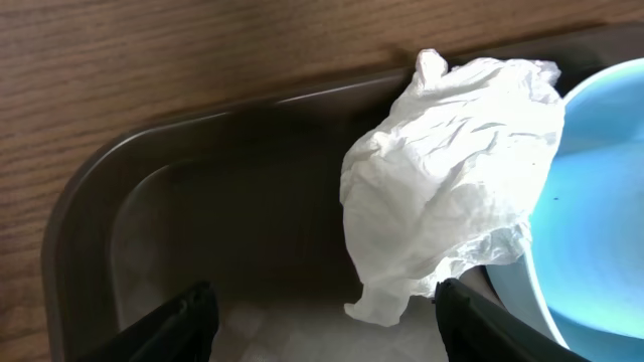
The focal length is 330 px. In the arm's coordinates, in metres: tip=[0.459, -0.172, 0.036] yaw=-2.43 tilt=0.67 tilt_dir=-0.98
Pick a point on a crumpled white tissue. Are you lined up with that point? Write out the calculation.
Crumpled white tissue: at (453, 181)
Going straight down, the gripper lands at: (312, 283)
Error right in the picture ≈ 0.039 m
Error up in the picture ≈ 0.034 m
Picture right, in the arm's axes = (cos(yaw), sin(yaw)) = (cos(-2.43), sin(-2.43)) = (-0.757, -0.653)
Picture up, in the arm's axes = (-sin(yaw), cos(yaw)) = (0.653, -0.757)
Move = error right · picture right + error up · picture up = 0.039 · (-0.757, -0.653) + 0.034 · (0.653, -0.757) = (-0.007, -0.051) m
Target = tip + move = (0.459, -0.172) + (-0.007, -0.051) = (0.452, -0.223) m
Distance to move = √((-0.007)² + (-0.051)²) = 0.051 m
Lined up (within 0.02 m)? 0.051 ≥ 0.02, so no
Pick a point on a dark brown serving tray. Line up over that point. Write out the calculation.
Dark brown serving tray: at (92, 221)
Going straight down, the gripper lands at: (312, 283)
Error right in the picture ≈ -0.088 m
Error up in the picture ≈ 0.024 m
Picture right, in the arm's axes = (cos(yaw), sin(yaw)) = (cos(-2.43), sin(-2.43)) = (-0.757, -0.653)
Picture up, in the arm's axes = (-sin(yaw), cos(yaw)) = (0.653, -0.757)
Move = error right · picture right + error up · picture up = -0.088 · (-0.757, -0.653) + 0.024 · (0.653, -0.757) = (0.082, 0.039) m
Target = tip + move = (0.459, -0.172) + (0.082, 0.039) = (0.541, -0.133) m
Distance to move = √(0.082² + 0.039²) = 0.091 m
Lined up to begin with (within 0.02 m)? 0.091 ≥ 0.02, so no
